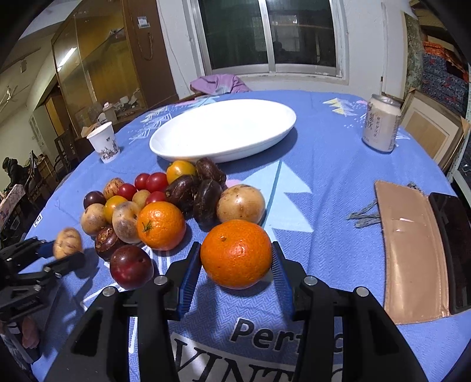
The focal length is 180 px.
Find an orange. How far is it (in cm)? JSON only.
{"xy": [236, 249], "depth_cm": 9.7}
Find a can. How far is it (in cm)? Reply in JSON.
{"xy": [380, 132], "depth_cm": 20.4}
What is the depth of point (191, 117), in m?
0.361
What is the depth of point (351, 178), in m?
0.192
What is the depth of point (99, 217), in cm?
17.4
